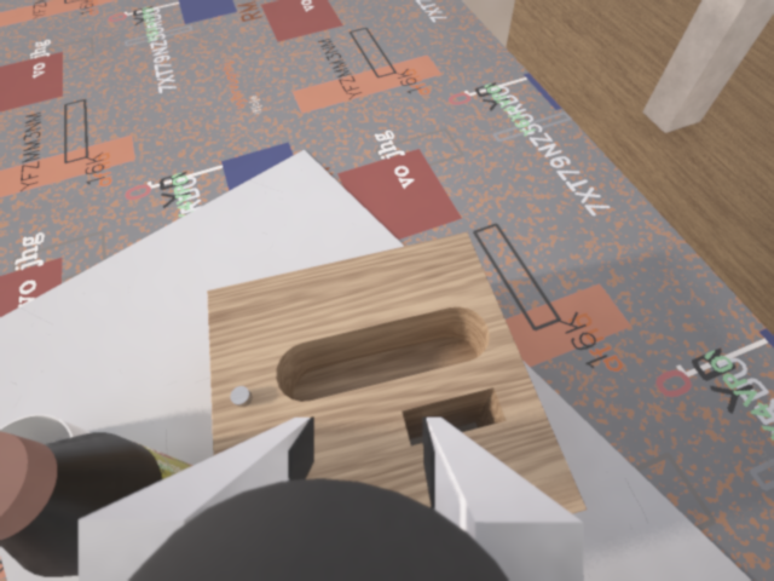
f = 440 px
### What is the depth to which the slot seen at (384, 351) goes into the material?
4 cm.

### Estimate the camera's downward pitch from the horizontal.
59°.

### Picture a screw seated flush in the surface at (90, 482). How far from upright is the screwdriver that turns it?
68°.

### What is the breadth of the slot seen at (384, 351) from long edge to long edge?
3 cm.

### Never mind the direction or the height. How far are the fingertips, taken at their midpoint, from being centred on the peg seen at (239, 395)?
8 cm.

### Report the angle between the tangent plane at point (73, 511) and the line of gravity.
22°.

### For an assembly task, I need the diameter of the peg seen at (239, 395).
1 cm.

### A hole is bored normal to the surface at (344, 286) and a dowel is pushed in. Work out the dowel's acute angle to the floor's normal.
0°.

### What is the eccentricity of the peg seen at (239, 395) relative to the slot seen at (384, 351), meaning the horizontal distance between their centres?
8 cm.

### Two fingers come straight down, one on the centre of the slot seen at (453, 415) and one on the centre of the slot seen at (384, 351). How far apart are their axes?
5 cm.

